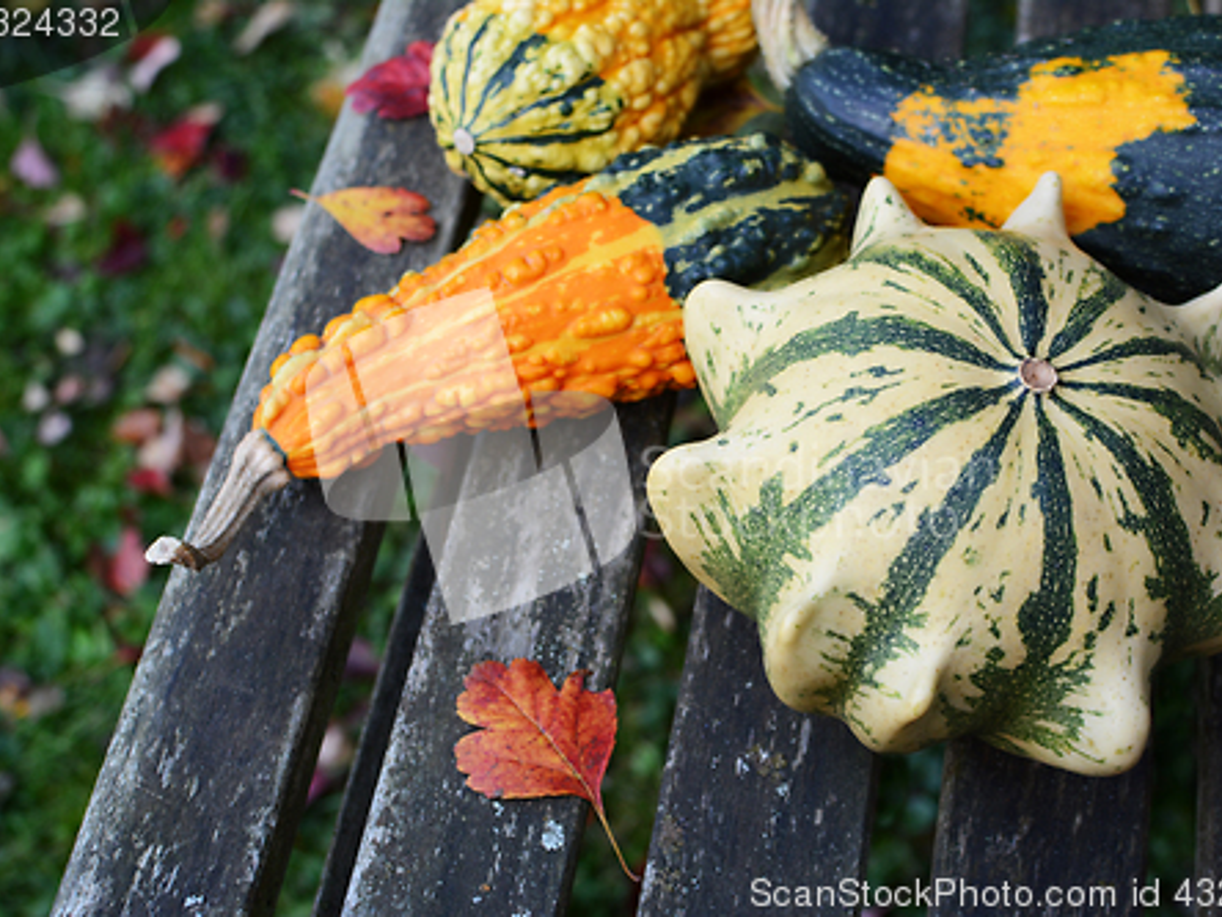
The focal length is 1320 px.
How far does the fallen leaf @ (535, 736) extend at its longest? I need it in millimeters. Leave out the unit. 63
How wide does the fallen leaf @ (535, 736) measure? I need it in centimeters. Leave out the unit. 3.7
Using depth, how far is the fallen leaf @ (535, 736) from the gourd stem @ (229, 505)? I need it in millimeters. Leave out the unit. 96
